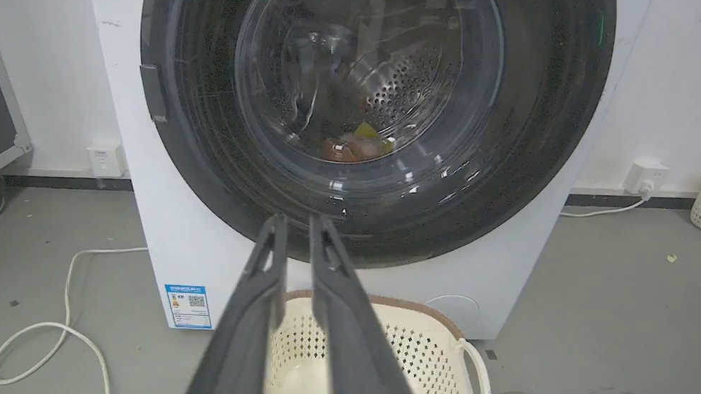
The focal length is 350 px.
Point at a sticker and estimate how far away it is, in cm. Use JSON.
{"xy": [189, 305], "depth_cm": 60.9}
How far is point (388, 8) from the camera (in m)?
0.393
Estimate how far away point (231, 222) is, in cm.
46.8
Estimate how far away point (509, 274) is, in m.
0.548
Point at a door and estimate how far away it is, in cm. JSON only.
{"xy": [376, 63], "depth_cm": 43.2}
